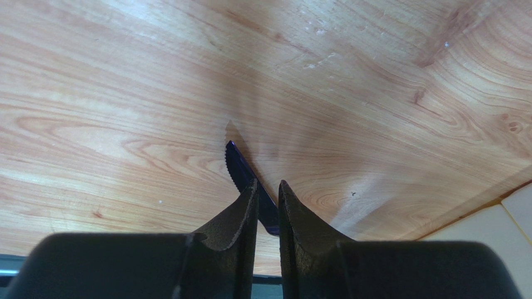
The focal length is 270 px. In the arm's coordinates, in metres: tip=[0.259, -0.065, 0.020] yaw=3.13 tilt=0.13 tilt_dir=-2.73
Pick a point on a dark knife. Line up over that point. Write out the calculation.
Dark knife: at (241, 172)
Going straight down, the gripper lands at: (265, 165)
Gap right in the image ≈ -0.014 m
Gap up in the image ≈ 0.002 m
Image right, in the arm's axes = (cos(yaw), sin(yaw)) = (cos(3.13), sin(3.13)) = (-1.000, 0.012)
Image up, in the arm's axes = (-sin(yaw), cos(yaw)) = (-0.012, -1.000)
Move = gap right × image right + gap up × image up = -0.014 × (-1.000, 0.012) + 0.002 × (-0.012, -1.000) = (0.014, -0.002) m
Goal = tip + move = (0.259, -0.065) + (0.014, -0.002) = (0.273, -0.067) m
Distance to move = √(0.014² + (-0.002)²) = 0.014 m
Already lined up (within 0.02 m)? 0.014 < 0.02, so yes
